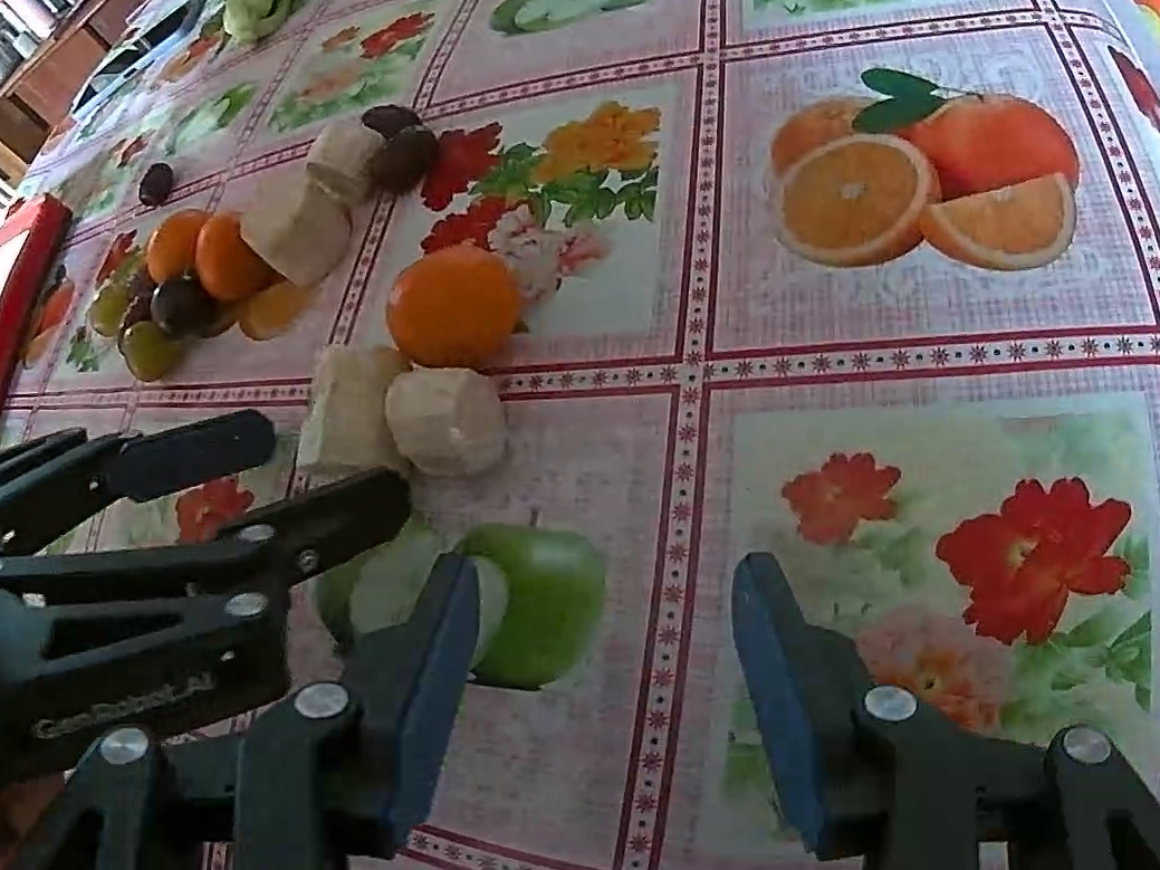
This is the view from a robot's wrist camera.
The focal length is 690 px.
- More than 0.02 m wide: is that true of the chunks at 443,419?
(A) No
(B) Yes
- (B)
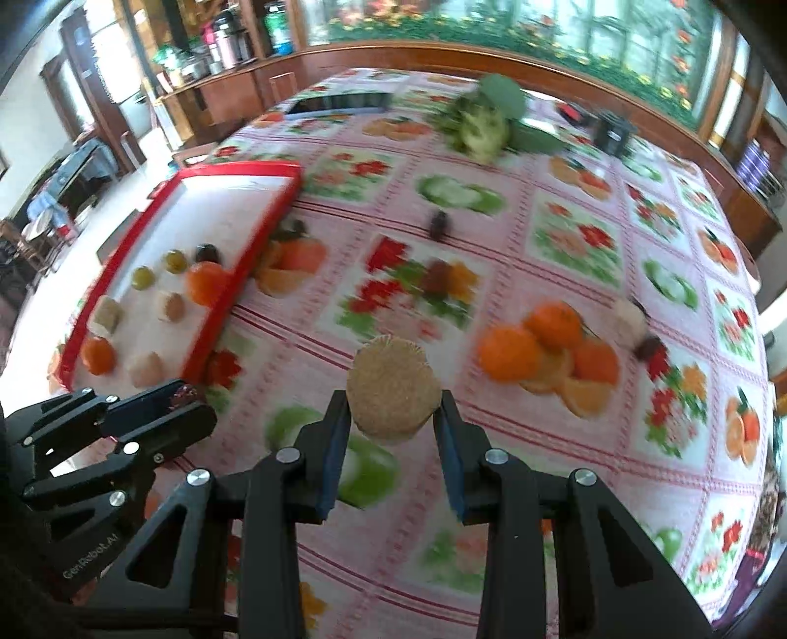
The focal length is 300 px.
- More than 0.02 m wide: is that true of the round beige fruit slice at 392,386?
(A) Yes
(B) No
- (A)
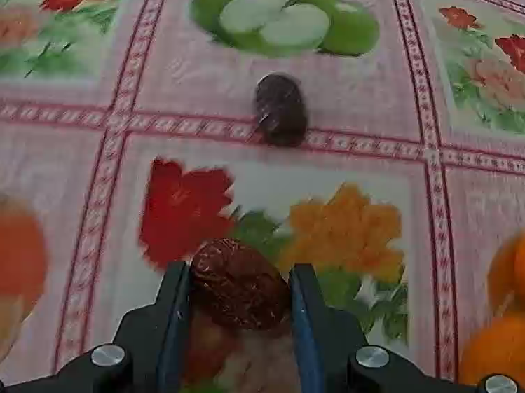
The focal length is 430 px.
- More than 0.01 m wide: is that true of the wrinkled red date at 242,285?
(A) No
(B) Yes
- (B)
